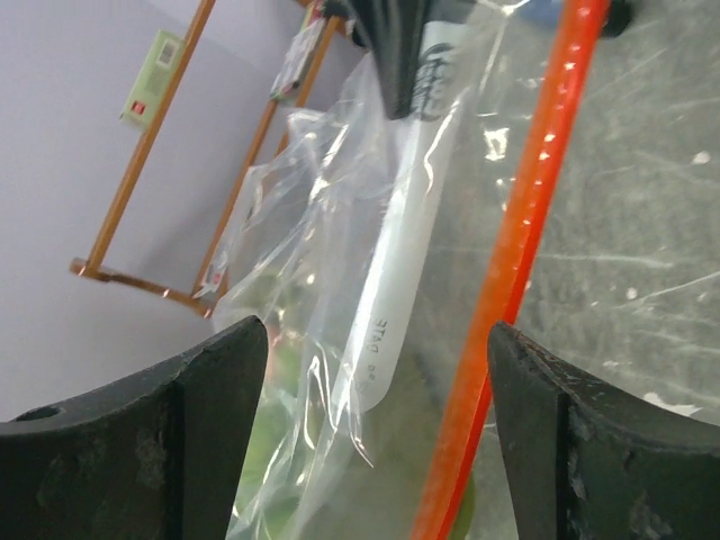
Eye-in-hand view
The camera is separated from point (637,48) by 404mm.
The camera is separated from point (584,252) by 377mm.
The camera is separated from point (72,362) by 616mm.
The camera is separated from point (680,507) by 51mm.
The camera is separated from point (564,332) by 368mm.
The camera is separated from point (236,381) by 127mm.
